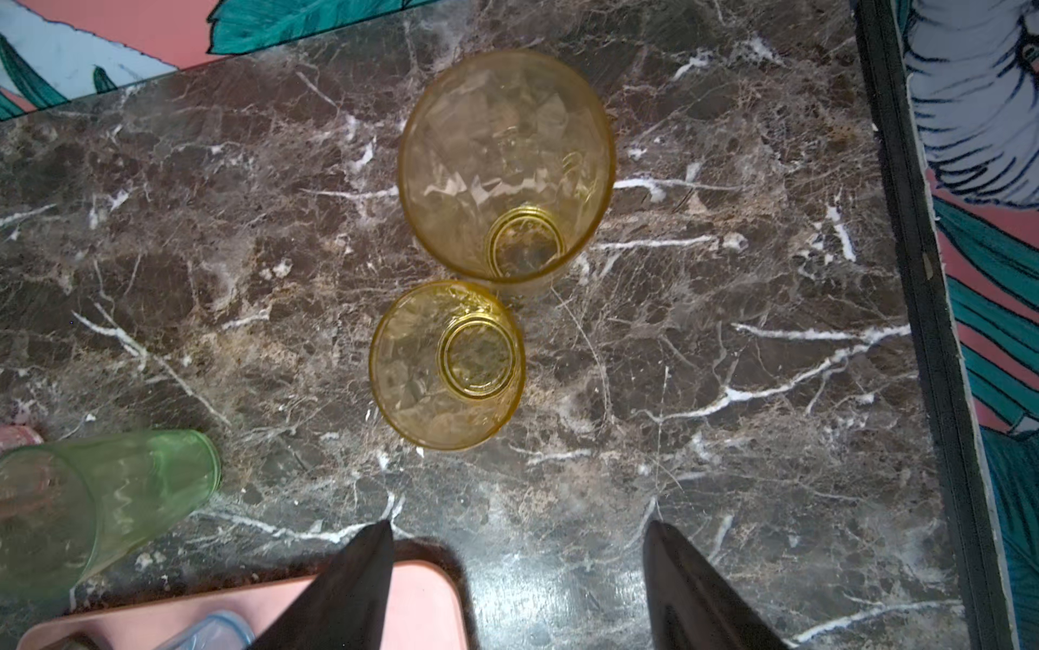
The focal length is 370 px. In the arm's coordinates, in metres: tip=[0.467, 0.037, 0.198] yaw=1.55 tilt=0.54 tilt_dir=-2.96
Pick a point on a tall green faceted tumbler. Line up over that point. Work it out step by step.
Tall green faceted tumbler: at (92, 495)
Where the gripper would land: (539, 424)
Error right in the image ≈ -0.252 m
Error up in the image ≈ -0.026 m
Image right, in the arm's axes = (cos(yaw), sin(yaw)) = (cos(1.55), sin(1.55)) = (0.021, 1.000)
Image up, in the arm's axes = (-sin(yaw), cos(yaw)) = (-1.000, 0.021)
Move = error right × image right + error up × image up = -0.252 × (0.021, 1.000) + (-0.026) × (-1.000, 0.021) = (0.021, -0.253) m
New position = tip + move = (0.467, 0.037) + (0.021, -0.253) = (0.488, -0.216) m
Distance to move = √(0.021² + (-0.253)²) = 0.254 m
Lined up already (within 0.02 m)? 0.254 ≥ 0.02, so no
